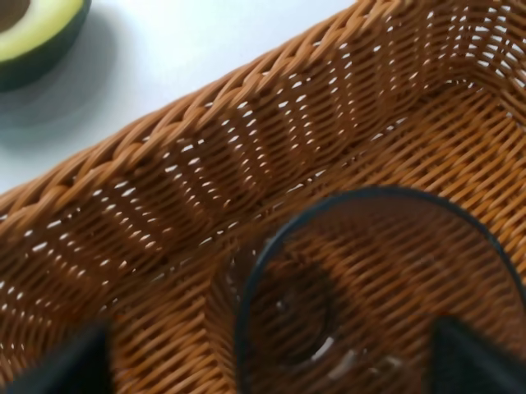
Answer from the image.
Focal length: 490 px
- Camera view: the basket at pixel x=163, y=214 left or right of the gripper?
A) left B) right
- A) left
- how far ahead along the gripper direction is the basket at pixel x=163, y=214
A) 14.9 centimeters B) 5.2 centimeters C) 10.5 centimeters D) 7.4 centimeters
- D) 7.4 centimeters
